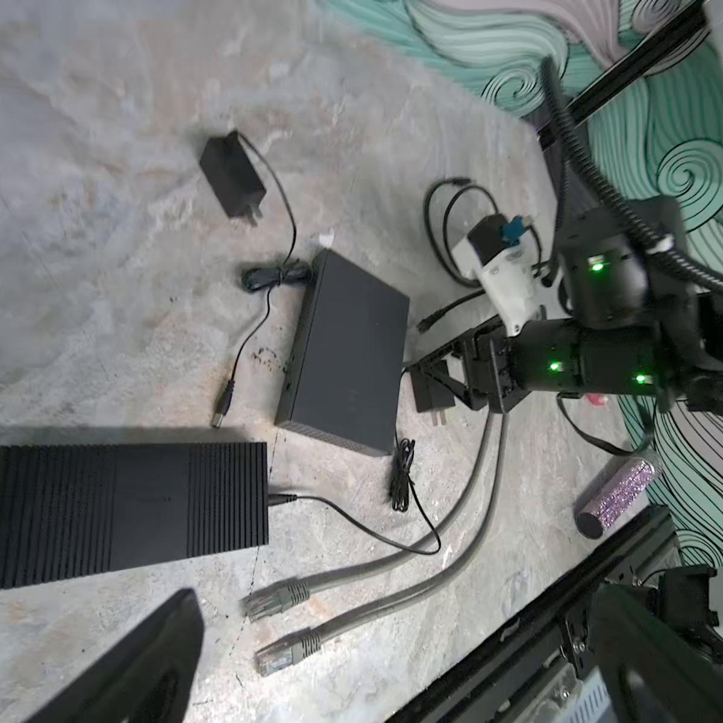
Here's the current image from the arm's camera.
If a second camera were placed far out along the first camera's view direction, facing back at it, which object would it see as more distant, the grey switch at (347, 350) or the ribbed switch at (121, 513)? -> the ribbed switch
If the ribbed switch at (121, 513) should be pushed away from the thin lead, do the fingers go on its left or right side in the camera image? -> right
As a diptych made by cutting this image in two, which panel omits the ribbed switch at (121, 513), left or right? -> right
Were the two exactly the same model, which would appear bigger in this gripper's view, the grey switch at (347, 350) or the ribbed switch at (121, 513)? -> the ribbed switch
